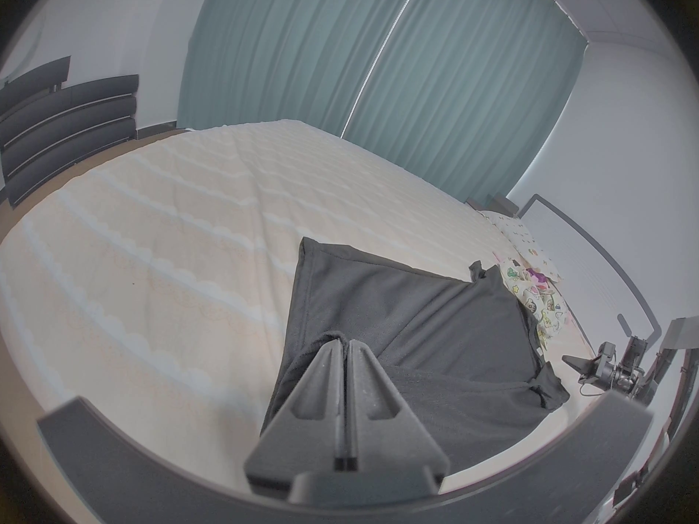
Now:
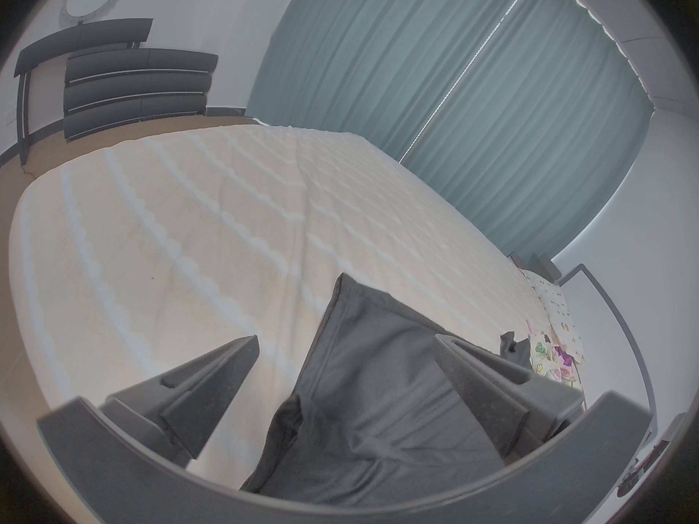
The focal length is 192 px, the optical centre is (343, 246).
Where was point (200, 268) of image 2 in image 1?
[174, 263]
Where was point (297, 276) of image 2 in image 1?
[263, 249]
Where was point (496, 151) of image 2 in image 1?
[431, 107]
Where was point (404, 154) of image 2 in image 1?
[344, 128]
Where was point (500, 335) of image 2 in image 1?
[468, 266]
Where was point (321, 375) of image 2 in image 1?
[306, 323]
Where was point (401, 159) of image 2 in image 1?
[342, 134]
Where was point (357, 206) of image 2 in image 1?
[305, 182]
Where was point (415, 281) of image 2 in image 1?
[373, 233]
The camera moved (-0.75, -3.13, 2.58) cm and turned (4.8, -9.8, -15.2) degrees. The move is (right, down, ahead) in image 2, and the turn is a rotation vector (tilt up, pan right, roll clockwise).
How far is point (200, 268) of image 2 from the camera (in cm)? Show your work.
In image 1: (174, 263)
Lens distortion: too large to triangulate
Depth ≈ 15.6 cm
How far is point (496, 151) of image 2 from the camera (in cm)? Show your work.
In image 1: (431, 107)
Lens distortion: too large to triangulate
Depth ≈ 108.9 cm
